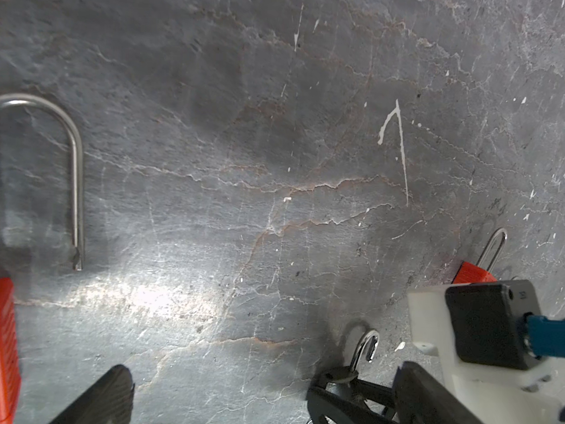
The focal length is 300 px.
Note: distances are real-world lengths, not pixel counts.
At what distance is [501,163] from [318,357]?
0.217 metres

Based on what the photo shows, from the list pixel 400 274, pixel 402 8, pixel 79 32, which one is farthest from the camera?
pixel 400 274

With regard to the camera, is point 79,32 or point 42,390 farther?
point 42,390

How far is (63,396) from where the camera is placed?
12.2 centimetres

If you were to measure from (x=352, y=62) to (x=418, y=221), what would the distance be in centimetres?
12.4

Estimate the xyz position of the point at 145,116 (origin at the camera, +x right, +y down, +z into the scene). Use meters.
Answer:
(-0.051, -0.034, 0.109)

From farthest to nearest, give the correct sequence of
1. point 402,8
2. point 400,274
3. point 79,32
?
point 400,274, point 402,8, point 79,32

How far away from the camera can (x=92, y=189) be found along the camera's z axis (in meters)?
0.106

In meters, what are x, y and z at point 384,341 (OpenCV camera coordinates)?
(0.083, 0.100, 0.252)

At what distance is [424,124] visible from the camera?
7.79 inches

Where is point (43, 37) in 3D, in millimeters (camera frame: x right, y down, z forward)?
(-74, -50, 88)

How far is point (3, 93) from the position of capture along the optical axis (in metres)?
0.086

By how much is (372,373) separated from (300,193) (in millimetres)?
180

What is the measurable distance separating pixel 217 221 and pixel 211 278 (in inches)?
1.08

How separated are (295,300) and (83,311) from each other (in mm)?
110

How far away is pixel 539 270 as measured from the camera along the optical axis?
1.352ft

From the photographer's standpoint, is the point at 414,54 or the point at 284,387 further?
the point at 284,387

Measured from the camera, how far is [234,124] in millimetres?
129

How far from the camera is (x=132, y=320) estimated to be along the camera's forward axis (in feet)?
0.423

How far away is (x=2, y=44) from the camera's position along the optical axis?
0.274 feet

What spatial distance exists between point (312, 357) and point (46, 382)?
14.9 centimetres

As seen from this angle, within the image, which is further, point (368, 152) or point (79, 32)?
point (368, 152)

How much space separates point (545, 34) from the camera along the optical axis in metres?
0.246
